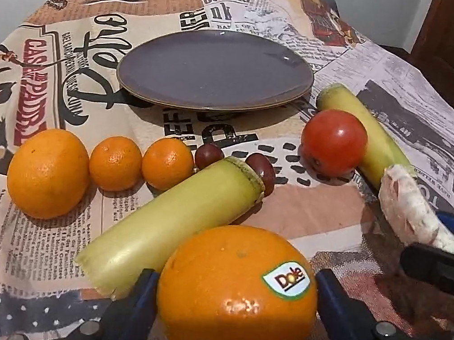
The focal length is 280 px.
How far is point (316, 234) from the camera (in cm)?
16.2
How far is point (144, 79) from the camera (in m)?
0.226
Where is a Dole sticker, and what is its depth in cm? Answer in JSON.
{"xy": [289, 280], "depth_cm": 9.3}
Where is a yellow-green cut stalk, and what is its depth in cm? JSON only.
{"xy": [171, 225], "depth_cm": 13.2}
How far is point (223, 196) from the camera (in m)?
0.147
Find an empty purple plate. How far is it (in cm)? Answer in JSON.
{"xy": [216, 68], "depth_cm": 26.2}
